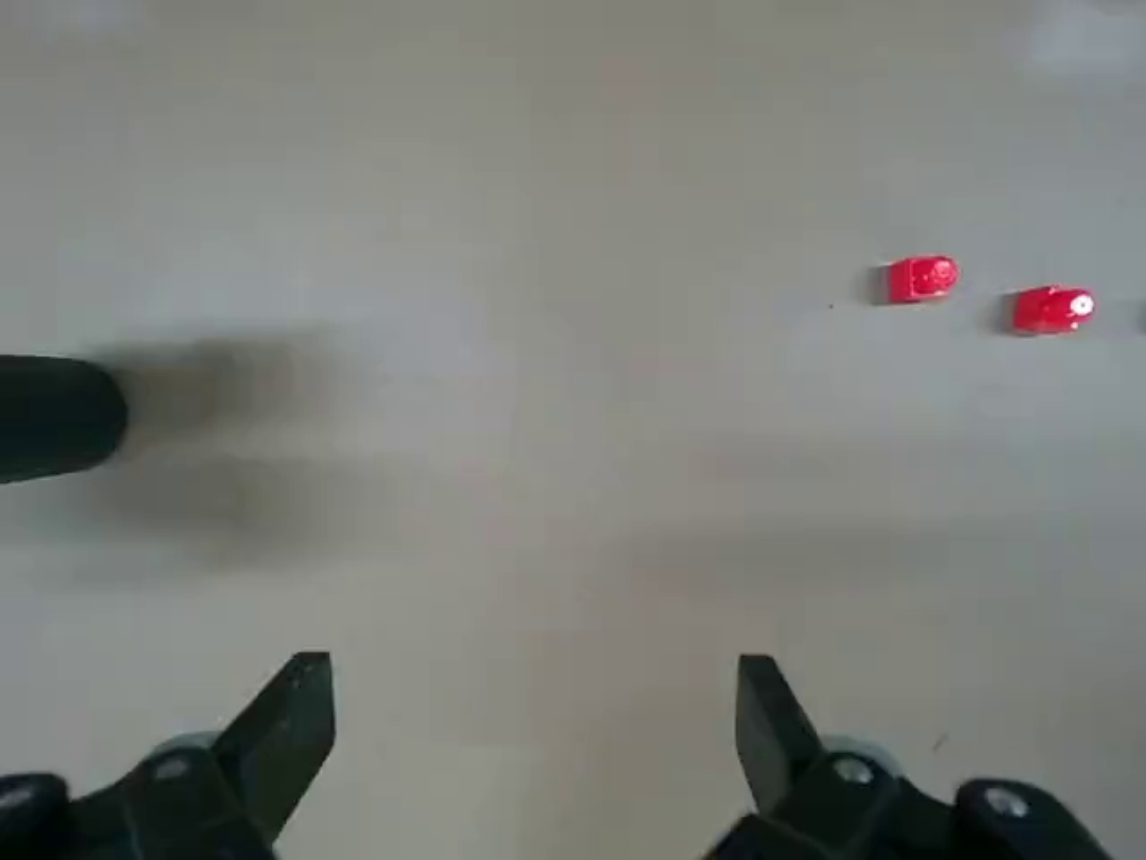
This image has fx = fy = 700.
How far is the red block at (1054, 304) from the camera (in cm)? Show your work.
Actual span ≈ 3.8 cm
Edge pixels: (1054, 285), (1054, 332)
Span in pixels = 332 - 285 = 47 px
Distance from the camera = focal length × actual span / span in pixels = 700 × 3.8 / 47 = 56.6 cm
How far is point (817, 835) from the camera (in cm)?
8.2
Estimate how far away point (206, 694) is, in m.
0.604
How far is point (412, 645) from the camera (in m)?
0.604
